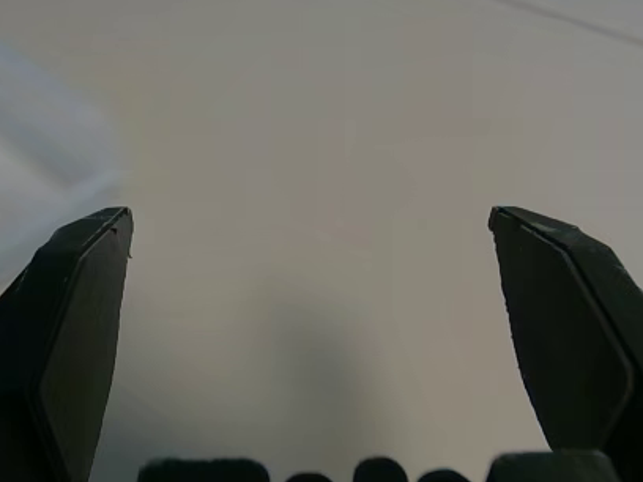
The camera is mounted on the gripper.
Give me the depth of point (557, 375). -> 103 mm.
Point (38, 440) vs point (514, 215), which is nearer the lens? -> Point (38, 440).
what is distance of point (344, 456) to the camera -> 189 mm.
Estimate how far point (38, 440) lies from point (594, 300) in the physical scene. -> 78 mm.
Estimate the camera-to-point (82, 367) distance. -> 89 mm.
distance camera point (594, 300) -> 95 mm.
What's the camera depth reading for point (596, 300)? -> 94 mm.
